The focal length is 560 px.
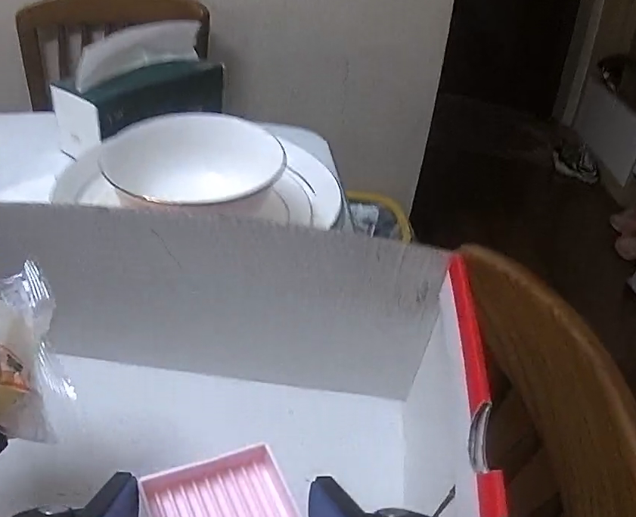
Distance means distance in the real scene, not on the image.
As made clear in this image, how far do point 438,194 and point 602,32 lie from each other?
1.427 meters

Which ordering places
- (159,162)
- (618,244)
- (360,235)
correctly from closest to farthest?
(360,235) → (159,162) → (618,244)

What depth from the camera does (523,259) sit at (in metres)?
1.851

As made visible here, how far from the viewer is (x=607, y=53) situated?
2.429m

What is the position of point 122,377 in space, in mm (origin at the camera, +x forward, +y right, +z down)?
(305, -112, 67)

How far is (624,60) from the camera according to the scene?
2282 mm

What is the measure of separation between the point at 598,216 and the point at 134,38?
2192mm

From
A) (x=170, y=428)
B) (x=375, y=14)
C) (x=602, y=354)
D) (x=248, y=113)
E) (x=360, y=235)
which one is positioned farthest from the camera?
(x=248, y=113)

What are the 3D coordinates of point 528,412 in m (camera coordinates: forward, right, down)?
(0.380, 0.156, 0.105)

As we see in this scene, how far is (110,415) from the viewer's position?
28.4 cm

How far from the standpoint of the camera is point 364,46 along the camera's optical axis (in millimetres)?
1190

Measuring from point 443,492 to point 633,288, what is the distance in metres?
1.907

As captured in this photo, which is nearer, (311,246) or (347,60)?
(311,246)

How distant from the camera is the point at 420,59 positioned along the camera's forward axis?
120.8 centimetres

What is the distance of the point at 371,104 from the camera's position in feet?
4.186

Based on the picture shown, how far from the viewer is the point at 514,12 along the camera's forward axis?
8.386 feet

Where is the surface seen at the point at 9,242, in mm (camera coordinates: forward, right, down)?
(263, -159, -13)

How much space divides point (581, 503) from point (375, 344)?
0.173 metres

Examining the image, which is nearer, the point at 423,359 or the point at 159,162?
the point at 423,359

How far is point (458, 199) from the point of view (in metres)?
2.086

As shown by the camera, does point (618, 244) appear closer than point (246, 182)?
No

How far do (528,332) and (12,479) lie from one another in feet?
1.127

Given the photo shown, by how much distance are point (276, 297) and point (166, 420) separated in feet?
0.298
